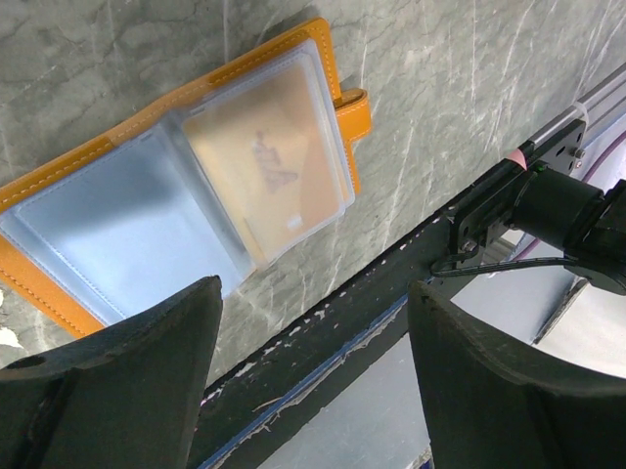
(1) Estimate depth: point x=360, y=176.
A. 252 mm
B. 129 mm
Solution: A.
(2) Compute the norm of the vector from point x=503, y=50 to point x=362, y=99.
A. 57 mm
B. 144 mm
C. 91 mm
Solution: B.
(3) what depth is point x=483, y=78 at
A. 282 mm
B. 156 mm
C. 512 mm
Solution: A.
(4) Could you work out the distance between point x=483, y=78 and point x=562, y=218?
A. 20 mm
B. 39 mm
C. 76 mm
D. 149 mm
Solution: D.
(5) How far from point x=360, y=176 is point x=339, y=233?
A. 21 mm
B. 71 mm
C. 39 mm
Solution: C.
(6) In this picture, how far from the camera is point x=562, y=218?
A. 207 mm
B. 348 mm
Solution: B.
